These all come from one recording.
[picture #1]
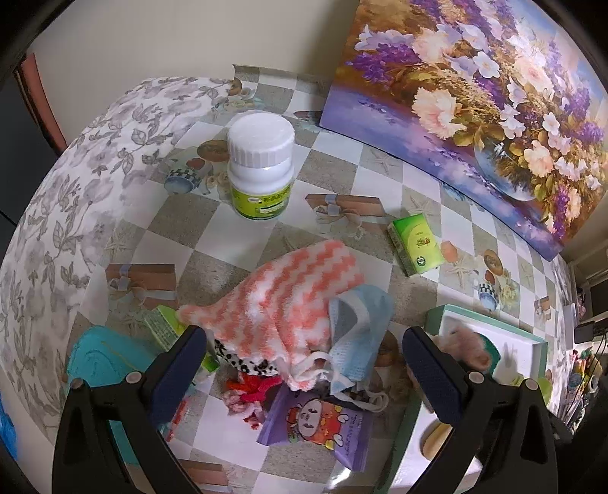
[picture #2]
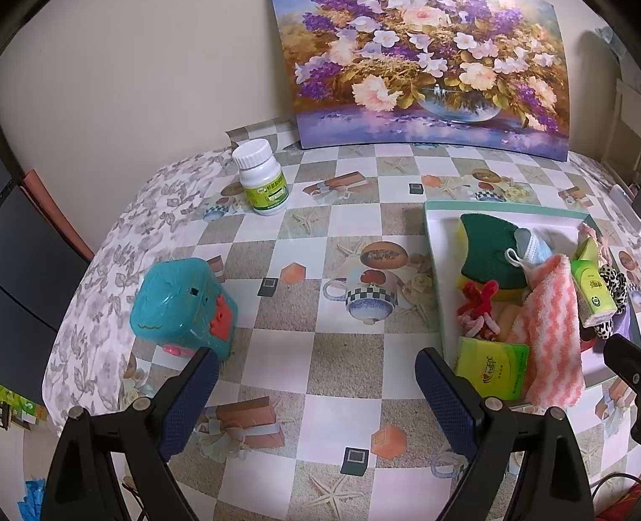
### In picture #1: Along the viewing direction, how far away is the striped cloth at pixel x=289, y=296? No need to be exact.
0.16 metres, roughly.

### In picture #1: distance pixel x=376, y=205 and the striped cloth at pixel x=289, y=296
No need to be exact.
0.17 metres or so.

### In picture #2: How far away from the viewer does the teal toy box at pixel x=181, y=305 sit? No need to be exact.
Roughly 0.18 metres from the viewpoint.

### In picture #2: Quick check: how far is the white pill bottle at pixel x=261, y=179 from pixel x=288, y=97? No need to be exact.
Close to 0.31 metres.

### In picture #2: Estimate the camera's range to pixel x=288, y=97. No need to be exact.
Depth: 0.49 metres.

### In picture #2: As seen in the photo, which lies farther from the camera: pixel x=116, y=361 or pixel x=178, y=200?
Farther: pixel x=178, y=200

